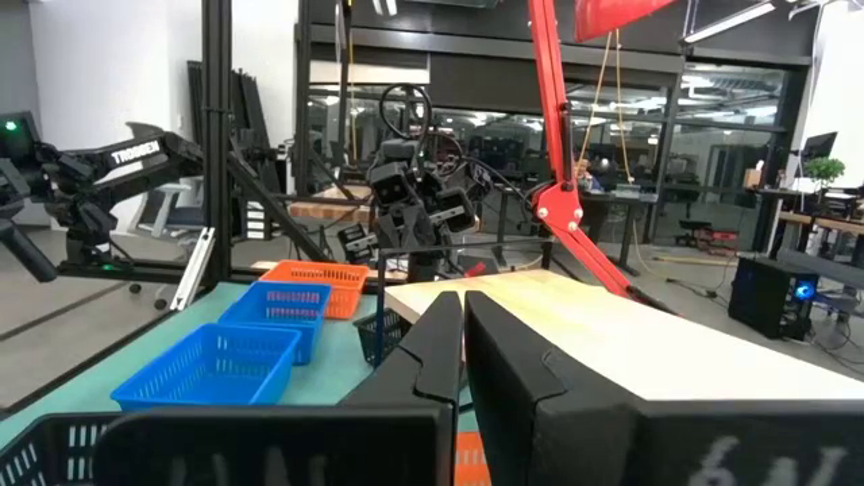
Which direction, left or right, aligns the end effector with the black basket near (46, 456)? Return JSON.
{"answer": "left"}

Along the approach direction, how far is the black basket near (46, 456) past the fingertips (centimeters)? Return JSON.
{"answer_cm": 13.5}

